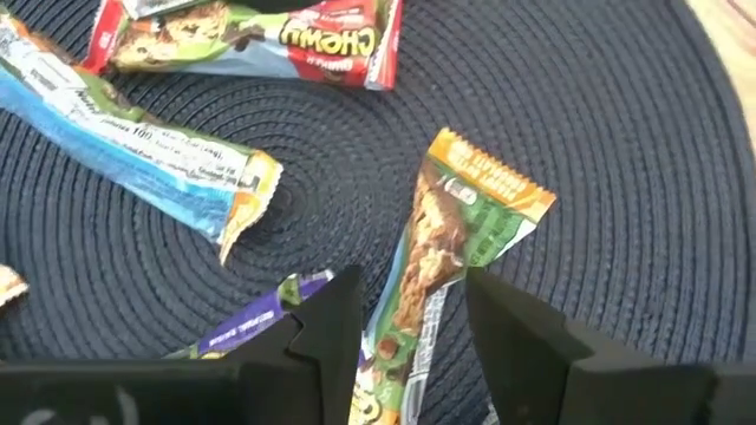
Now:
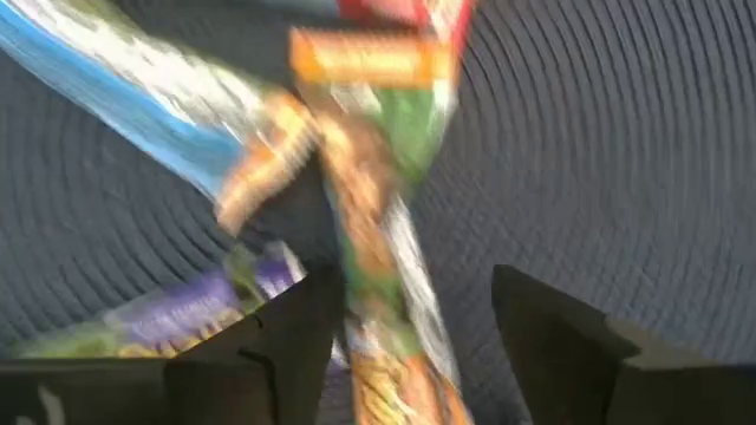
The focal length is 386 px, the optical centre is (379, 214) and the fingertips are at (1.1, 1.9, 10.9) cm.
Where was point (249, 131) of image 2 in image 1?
[238, 186]
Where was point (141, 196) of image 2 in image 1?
[164, 251]
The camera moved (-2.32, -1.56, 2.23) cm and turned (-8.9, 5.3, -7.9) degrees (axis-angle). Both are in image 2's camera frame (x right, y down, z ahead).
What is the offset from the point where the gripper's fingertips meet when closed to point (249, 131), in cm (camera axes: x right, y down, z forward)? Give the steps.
Same point in image 1: (238, 186)
Lens distortion: small
Without the rotation = (238, 186) rotated by (8.9, -5.3, 7.9) degrees = (201, 99)
Disparity in x = 201 - 249 = -48 px
Pixels from centre = 201 - 379 = -178 px
Depth = (focal length · move right - pixels from centre · move ahead) / disparity = (386 · (-2.32) - (-178) · 2.23) / (-48) = (-895.52 - (-396.94)) / (-48) = -498.58 / (-48) = 10.4 cm
Right of the camera = (x - centre x) · depth / focal length = (249 - 379) · 10.4 / 386 = -3.5 cm
Down from the camera = (y - centre y) · depth / focal length = (131 - 214) · 10.4 / 386 = -2.2 cm
From the fingertips = (right, down, depth) - fingertips = (-3.5, -2.2, 10.4) - (1.1, 1.9, 10.9) = (-4.6, -4.1, -0.5) cm
Would closing now pinch that exact spot? no
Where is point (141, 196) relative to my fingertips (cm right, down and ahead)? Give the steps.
Same point in image 1: (164, 251)
Lens distortion: small
Without the rotation = (164, 251) rotated by (8.9, -5.3, 7.9) degrees = (115, 157)
Disparity in y = 157 - 196 = -39 px
Pixels from centre = 157 - 214 = -57 px
Depth = (focal length · move down - pixels from centre · move ahead) / disparity = (386 · (-1.56) - (-57) · 2.23) / (-39) = (-602.16 - (-127.11)) / (-39) = -475.05 / (-39) = 12.2 cm
Right of the camera = (x - centre x) · depth / focal length = (141 - 379) · 12.2 / 386 = -7.5 cm
Down from the camera = (y - centre y) · depth / focal length = (196 - 214) · 12.2 / 386 = -0.6 cm
From the fingertips = (right, down, depth) - fingertips = (-7.5, -0.6, 12.2) - (1.1, 1.9, 10.9) = (-8.6, -2.5, 1.3) cm
Would closing now pinch that exact spot? no
